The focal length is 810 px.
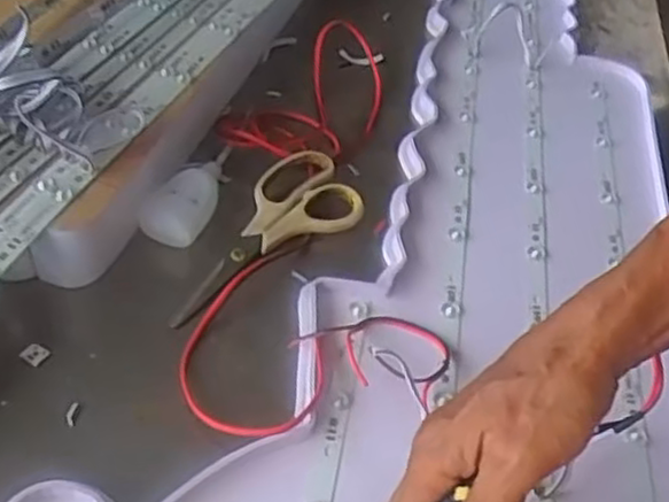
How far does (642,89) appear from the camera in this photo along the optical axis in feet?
2.630

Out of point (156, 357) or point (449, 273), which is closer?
point (156, 357)

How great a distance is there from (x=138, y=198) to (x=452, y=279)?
0.230 m

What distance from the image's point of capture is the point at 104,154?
549mm

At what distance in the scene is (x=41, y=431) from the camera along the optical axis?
1.572 feet

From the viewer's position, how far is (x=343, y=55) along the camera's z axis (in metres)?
0.770

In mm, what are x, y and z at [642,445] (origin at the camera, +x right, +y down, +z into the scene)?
(192, 121, 498)

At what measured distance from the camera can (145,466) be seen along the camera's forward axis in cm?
47.9

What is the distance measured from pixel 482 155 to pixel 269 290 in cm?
23.8

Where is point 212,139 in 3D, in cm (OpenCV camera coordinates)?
(-9.6, -8.8, 64.6)

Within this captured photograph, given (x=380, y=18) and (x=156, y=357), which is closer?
(x=156, y=357)

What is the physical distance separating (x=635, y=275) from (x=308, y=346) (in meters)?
0.225

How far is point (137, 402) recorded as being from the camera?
1.639ft

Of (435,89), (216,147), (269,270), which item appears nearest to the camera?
(269,270)

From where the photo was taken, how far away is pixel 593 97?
2.575ft

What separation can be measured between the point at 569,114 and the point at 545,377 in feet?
1.580

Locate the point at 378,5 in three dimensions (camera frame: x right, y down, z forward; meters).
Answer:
(0.045, -0.255, 0.858)

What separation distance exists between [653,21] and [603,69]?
16.6 cm

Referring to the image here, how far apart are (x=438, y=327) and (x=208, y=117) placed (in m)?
0.262

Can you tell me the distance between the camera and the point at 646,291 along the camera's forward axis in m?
0.348

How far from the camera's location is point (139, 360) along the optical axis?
51.4cm

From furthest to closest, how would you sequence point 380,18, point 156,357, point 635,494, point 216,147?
point 380,18, point 216,147, point 156,357, point 635,494

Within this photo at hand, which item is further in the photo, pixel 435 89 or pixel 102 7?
pixel 435 89
